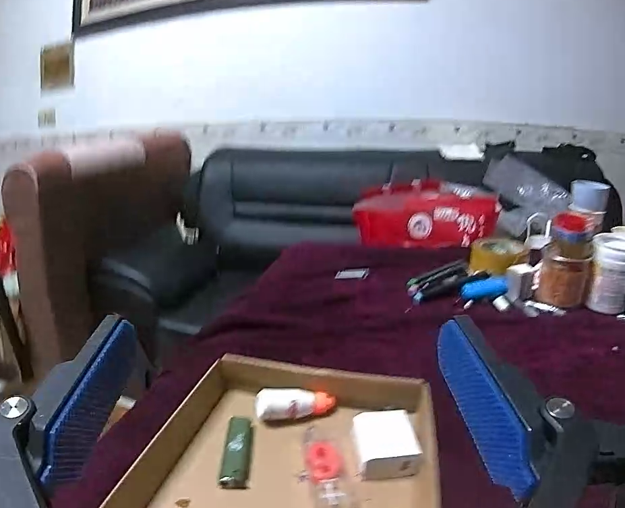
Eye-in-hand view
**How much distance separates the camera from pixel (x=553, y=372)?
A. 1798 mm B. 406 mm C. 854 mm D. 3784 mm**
B. 406 mm

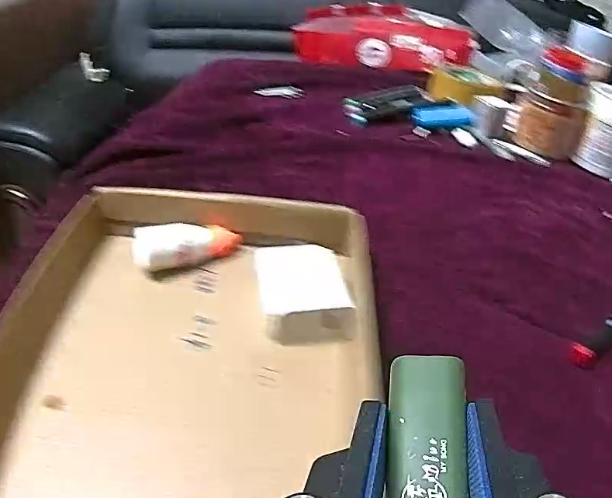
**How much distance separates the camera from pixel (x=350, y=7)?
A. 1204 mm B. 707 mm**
A. 1204 mm

